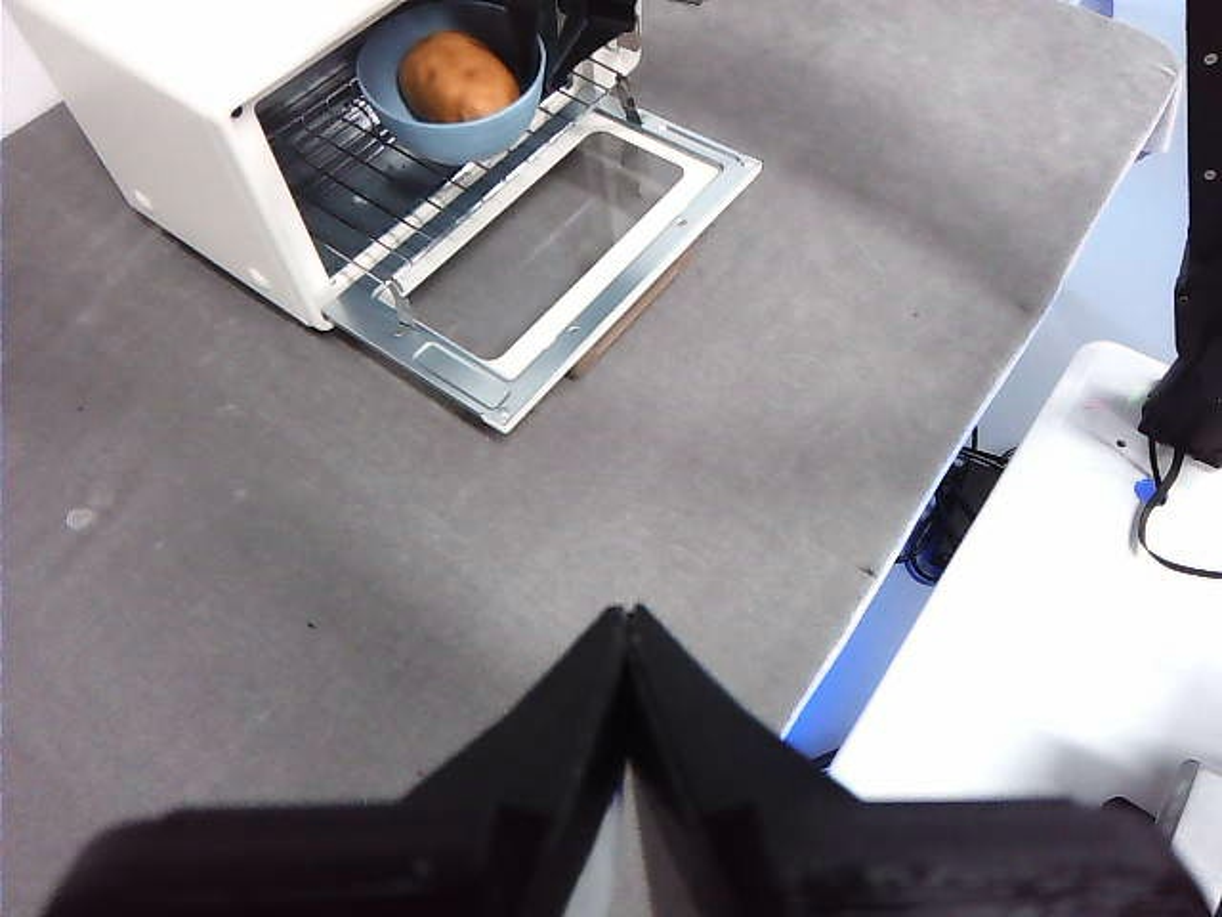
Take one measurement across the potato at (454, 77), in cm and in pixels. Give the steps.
Actual size ≈ 6.5 cm
Endpoints: (407, 101), (497, 56)
Apparent size = √((497 − 407)² + (101 − 56)²) = 101 px
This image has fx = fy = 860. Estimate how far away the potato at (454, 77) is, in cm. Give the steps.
Depth = focal length × actual size ÷ apparent size = 860 × 6.5 ÷ 101 = 55.3 cm
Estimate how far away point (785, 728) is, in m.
0.474
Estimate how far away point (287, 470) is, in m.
0.558
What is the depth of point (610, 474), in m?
0.556
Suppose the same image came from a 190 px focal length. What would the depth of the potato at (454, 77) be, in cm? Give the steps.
Depth = focal length × actual size ÷ apparent size = 190 × 6.5 ÷ 101 = 12.2 cm
